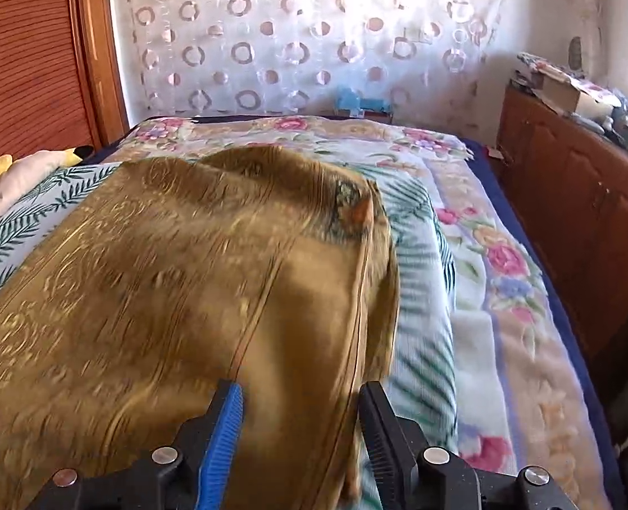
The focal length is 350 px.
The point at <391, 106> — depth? 184.1 centimetres
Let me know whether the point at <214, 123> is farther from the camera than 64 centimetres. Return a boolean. true
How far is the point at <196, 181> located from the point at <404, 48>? 187.8 centimetres
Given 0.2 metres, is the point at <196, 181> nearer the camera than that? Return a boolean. false
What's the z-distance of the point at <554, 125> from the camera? 118.7 centimetres
